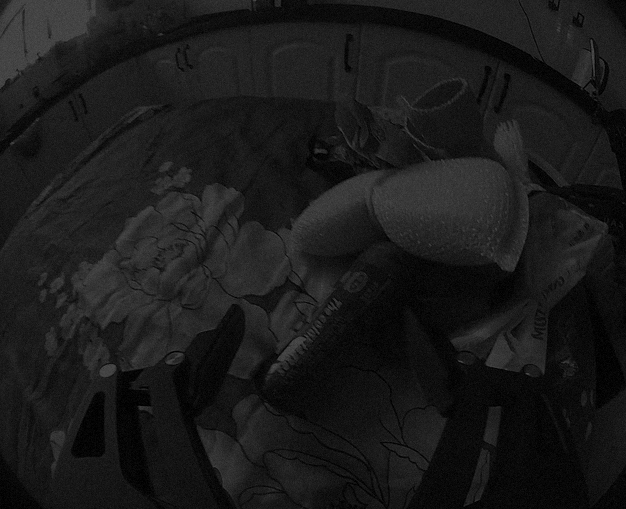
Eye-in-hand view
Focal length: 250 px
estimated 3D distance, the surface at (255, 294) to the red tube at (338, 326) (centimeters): 6.1
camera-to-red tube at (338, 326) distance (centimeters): 9.9
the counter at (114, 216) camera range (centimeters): 18.1
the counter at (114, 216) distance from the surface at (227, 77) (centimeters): 90.9
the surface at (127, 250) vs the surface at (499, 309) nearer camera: surface at (499, 309)
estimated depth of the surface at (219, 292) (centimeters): 14.0
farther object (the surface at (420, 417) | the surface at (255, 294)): surface at (255, 294)
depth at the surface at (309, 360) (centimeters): 9.4
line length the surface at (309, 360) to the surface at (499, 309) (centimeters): 10.1
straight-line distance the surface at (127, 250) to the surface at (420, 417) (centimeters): 22.2
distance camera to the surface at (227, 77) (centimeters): 77.8
